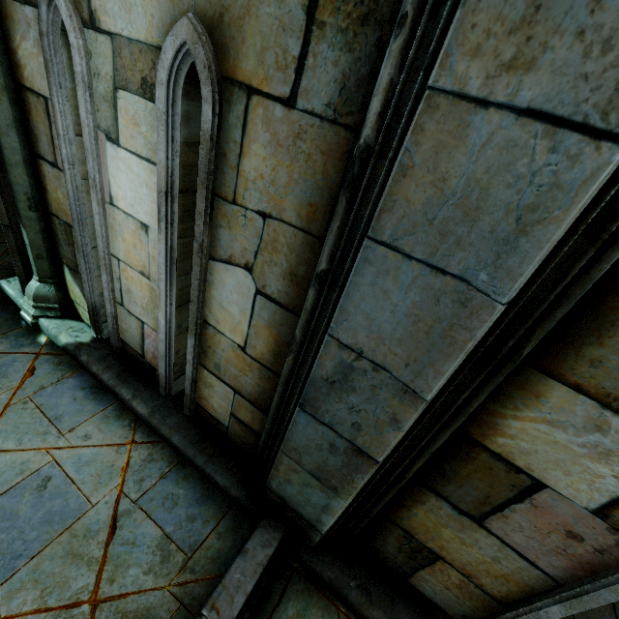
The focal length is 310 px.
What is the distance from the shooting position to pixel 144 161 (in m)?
1.75

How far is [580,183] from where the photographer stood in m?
0.73

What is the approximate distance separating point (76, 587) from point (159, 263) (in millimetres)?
1934

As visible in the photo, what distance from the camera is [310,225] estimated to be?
1366mm

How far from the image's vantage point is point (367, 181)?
1117 mm

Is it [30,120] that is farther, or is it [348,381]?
[30,120]

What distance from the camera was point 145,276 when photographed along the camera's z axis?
7.23 feet

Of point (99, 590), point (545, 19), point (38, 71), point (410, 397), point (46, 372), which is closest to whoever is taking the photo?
point (545, 19)

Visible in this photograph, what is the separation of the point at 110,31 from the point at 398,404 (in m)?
2.22

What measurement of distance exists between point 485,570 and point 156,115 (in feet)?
9.39

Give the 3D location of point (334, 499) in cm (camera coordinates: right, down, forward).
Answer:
(14, 107, 174)

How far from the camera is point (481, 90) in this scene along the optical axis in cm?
75

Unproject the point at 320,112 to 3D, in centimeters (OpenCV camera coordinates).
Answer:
(4, -74, 116)

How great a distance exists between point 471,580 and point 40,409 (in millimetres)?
3221

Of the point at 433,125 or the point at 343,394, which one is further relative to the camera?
the point at 343,394

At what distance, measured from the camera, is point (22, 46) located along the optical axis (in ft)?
6.28

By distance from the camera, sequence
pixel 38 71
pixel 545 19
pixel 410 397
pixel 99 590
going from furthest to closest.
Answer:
pixel 38 71 → pixel 99 590 → pixel 410 397 → pixel 545 19

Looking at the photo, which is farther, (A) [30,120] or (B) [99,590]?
(A) [30,120]

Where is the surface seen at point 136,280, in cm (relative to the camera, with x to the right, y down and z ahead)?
(-128, -21, 229)

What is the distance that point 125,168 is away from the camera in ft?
6.11

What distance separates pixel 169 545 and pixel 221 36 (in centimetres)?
282

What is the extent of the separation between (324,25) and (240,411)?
216 centimetres

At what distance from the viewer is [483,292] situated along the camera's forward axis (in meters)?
0.93
